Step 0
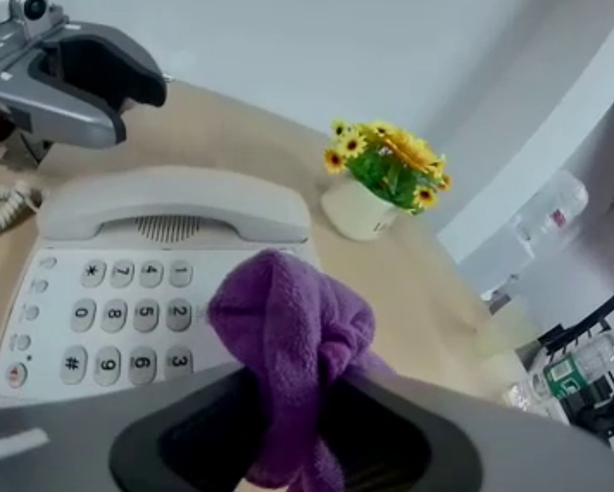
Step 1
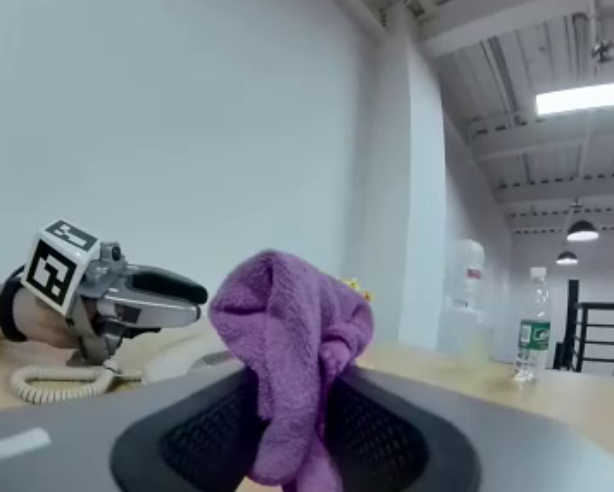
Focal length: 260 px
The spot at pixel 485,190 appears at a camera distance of 324.0 centimeters.
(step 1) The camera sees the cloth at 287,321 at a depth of 8.9 centimeters.
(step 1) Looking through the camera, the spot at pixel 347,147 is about 125.5 centimeters away.
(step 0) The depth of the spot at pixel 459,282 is 50.5 centimeters.
